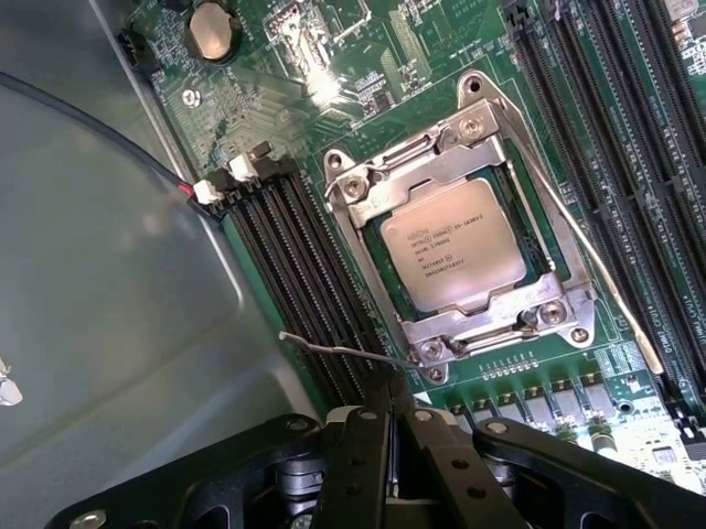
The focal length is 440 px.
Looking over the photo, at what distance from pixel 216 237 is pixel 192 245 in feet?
0.05

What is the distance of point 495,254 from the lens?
0.494 ft

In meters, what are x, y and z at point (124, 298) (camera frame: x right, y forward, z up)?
(-0.077, 0.146, -0.010)

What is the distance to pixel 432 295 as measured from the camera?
16.3 cm

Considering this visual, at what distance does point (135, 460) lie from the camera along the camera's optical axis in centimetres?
13.0

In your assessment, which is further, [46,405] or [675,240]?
[675,240]

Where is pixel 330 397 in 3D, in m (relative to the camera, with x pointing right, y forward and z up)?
(-0.010, 0.200, -0.059)

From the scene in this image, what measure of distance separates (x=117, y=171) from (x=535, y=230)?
0.15 m

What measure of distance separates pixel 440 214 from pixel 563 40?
64mm

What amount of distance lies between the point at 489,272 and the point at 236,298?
0.355 ft

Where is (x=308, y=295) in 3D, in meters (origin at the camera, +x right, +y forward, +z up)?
(-0.019, 0.188, -0.011)

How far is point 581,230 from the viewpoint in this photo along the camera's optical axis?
144 mm

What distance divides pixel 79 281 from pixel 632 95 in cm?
17.9

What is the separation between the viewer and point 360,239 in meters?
0.17

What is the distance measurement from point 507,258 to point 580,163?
0.04m

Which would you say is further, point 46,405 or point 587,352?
point 587,352

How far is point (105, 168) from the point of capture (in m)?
0.16

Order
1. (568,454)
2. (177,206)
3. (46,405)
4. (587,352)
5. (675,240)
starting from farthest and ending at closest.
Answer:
(177,206) > (587,352) > (675,240) > (46,405) > (568,454)

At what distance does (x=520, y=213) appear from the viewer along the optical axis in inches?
5.82

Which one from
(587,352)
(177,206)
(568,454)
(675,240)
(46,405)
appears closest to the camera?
(568,454)

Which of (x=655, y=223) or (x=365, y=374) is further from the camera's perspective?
(x=365, y=374)

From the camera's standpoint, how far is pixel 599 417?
0.524ft

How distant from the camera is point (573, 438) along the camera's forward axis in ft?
0.55
